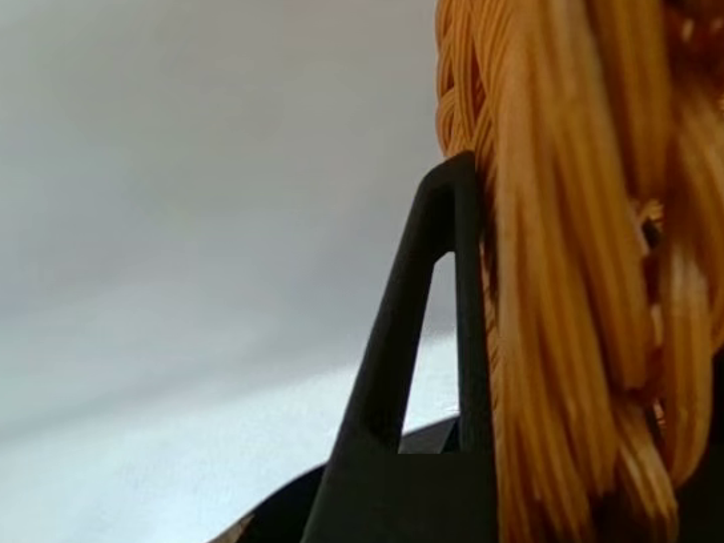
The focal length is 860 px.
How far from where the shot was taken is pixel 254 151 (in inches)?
7.17

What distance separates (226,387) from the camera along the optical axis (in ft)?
0.750

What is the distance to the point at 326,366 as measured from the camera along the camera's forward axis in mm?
234

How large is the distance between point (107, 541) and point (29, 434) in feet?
0.176

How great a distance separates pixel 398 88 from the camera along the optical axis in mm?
182

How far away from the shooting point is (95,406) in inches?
8.66

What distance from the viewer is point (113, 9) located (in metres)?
0.154

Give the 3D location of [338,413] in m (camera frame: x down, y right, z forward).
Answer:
(0.040, -0.006, 0.249)

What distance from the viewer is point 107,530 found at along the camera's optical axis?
0.255m

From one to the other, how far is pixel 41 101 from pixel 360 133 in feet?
0.205

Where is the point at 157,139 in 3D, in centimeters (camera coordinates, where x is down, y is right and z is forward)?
(-2.6, -4.0, 17.4)

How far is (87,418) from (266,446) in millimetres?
51

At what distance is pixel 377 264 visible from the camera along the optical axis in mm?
215

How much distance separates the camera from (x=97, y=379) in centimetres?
21.4

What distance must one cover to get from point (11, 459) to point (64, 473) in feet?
0.047

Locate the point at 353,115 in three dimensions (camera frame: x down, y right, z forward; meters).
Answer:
(-0.033, -0.001, 0.183)

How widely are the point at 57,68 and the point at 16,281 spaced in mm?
51
